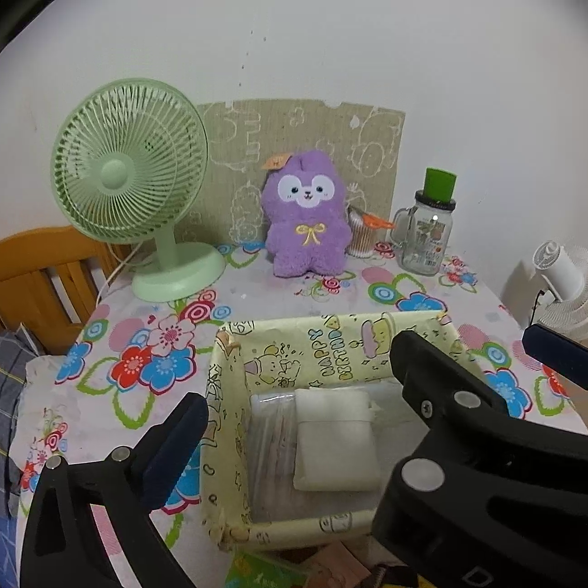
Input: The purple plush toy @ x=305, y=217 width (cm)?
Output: My estimate is 13.2 cm.
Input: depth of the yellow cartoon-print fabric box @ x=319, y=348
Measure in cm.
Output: Roughly 22.7 cm.
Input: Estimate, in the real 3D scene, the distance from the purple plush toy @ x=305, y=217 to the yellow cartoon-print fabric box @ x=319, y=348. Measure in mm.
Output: It comes to 249 mm.
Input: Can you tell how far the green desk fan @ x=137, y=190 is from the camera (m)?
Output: About 0.238 m.
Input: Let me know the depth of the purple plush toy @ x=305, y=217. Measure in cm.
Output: It's roughly 40.3 cm from the lens.
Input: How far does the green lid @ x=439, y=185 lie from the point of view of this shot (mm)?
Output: Close to 380 mm.
